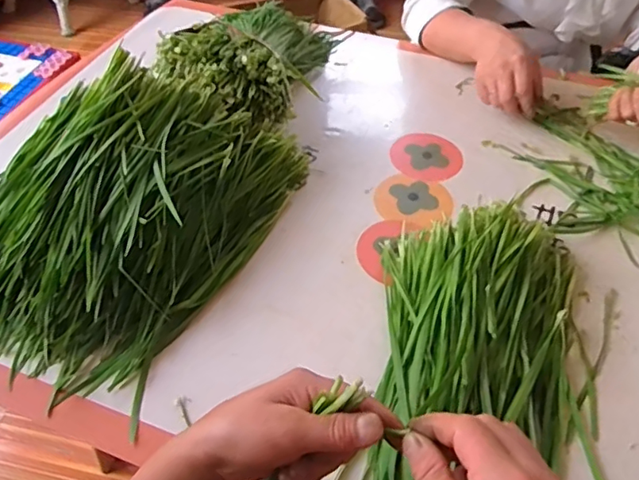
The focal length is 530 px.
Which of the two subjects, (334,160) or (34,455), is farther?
(34,455)

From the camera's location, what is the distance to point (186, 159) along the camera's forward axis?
0.573 m

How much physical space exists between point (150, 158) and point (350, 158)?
0.897 ft

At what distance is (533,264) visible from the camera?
56.5cm

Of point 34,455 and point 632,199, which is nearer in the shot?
point 632,199

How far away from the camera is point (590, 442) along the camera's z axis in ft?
1.578

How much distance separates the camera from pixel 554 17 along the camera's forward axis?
0.894 metres

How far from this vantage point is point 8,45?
2.082 meters

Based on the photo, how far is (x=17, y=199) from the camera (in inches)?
21.16

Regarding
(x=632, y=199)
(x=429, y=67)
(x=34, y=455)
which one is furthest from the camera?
(x=34, y=455)

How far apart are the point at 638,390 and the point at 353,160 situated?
1.317ft

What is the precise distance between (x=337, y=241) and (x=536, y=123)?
0.369 metres

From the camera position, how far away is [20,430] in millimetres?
1129

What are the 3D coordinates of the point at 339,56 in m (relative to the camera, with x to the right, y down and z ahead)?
(0.032, -0.302, 0.887)

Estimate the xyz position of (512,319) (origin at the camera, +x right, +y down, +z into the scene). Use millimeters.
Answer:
(179, 75, 514)

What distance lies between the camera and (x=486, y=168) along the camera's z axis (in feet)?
2.355

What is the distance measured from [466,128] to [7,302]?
2.041 feet

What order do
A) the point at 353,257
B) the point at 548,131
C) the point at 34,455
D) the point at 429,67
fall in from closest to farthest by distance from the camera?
the point at 353,257, the point at 548,131, the point at 429,67, the point at 34,455

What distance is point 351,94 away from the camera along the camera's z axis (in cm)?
81.4

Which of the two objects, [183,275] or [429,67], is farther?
[429,67]

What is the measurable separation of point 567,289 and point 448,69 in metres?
0.456

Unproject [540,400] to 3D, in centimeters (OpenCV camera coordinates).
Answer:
(19.7, 14.4, 49.4)

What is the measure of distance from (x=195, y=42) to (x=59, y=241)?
31.0 cm
